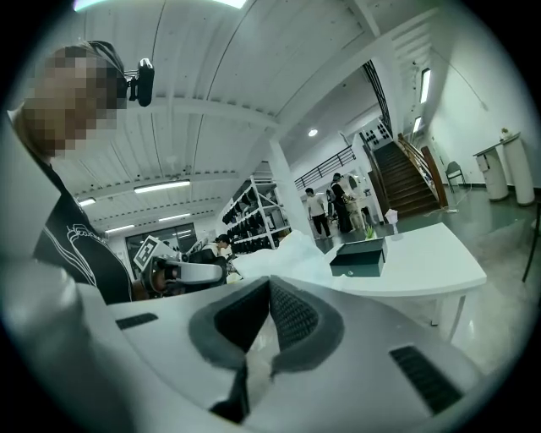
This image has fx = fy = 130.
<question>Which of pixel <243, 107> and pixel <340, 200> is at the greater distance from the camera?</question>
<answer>I'd go with pixel <340, 200>.</answer>
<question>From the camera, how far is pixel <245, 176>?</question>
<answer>The camera is 3.18m from pixel <245, 176>.</answer>
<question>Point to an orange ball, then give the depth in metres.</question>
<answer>I'd need a view that shows the orange ball, and this one doesn't.</answer>
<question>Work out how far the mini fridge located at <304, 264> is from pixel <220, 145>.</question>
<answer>No mini fridge in view, so I can't say.</answer>
